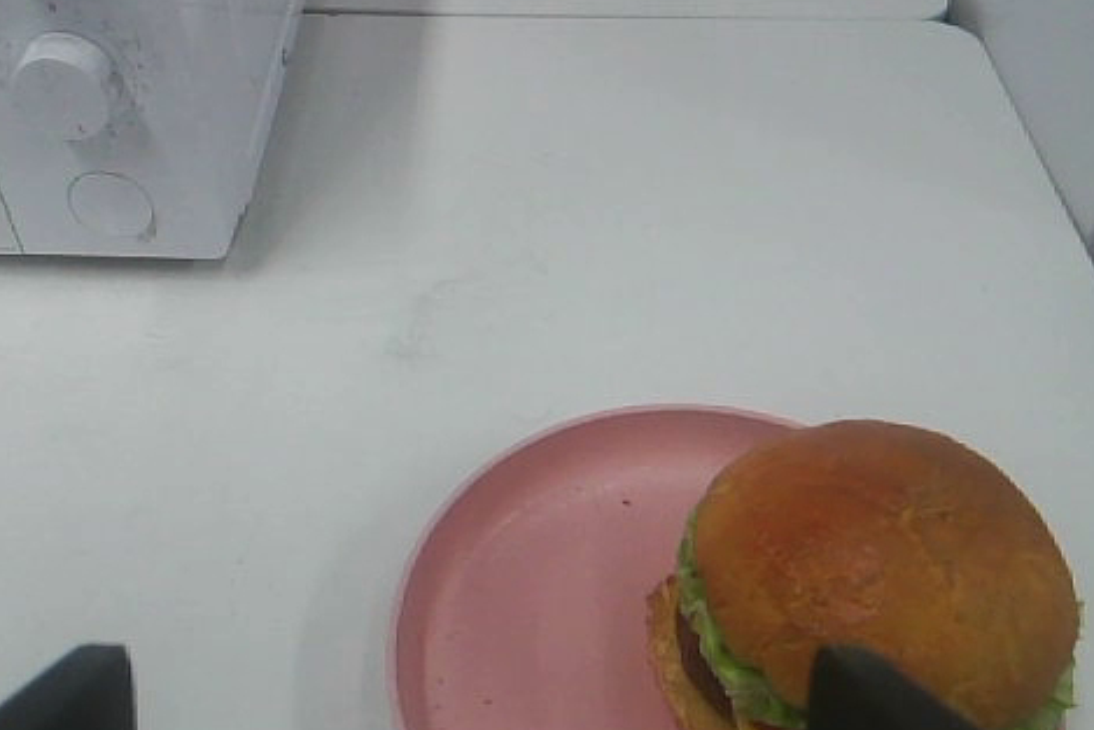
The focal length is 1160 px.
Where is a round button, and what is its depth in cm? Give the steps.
Location: (108, 199)
Opposite edges: (71, 205), (152, 205)
Span in the image = 152 - 71 = 81 px
Physical span: about 3.5 cm
Depth = focal length * physical span / span in the image = 1160 * 3.5 / 81 = 50.1 cm
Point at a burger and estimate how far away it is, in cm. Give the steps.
Location: (875, 535)
Opposite edges: (654, 664), (1064, 561)
Span in the image = sqrt((1064 - 654)^2 + (664 - 561)^2) = 423 px
Physical span: about 12.5 cm
Depth = focal length * physical span / span in the image = 1160 * 12.5 / 423 = 34.3 cm
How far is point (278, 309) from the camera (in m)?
0.528
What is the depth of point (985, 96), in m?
0.643
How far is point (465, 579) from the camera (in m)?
0.416
